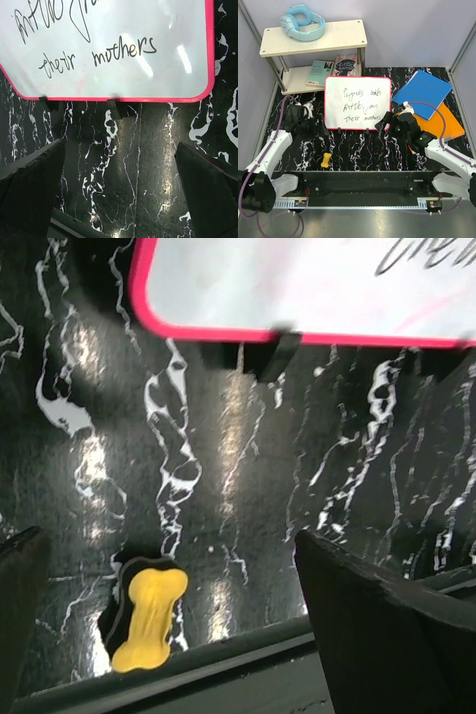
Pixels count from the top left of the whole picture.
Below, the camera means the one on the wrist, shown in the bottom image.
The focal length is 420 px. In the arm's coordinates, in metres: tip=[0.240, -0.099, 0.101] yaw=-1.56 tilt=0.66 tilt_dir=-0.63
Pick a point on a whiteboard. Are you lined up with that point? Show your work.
Whiteboard: at (318, 267)
Going straight down, the gripper lands at: (105, 457)
Gap right in the image ≈ 0.082 m
Gap up in the image ≈ 0.092 m
Image right, in the arm's axes = (cos(yaw), sin(yaw)) = (cos(-1.56), sin(-1.56)) = (0.011, -1.000)
Image up, in the arm's axes = (-sin(yaw), cos(yaw)) = (1.000, 0.011)
Move = gap right × image right + gap up × image up = 0.082 × (0.011, -1.000) + 0.092 × (1.000, 0.011) = (0.093, -0.081) m
New position = tip + move = (0.240, -0.099) + (0.093, -0.081) = (0.333, -0.180) m
Distance to move = √(0.093² + (-0.081)²) = 0.123 m
Lined up (within 0.02 m)? 0.123 ≥ 0.02, so no
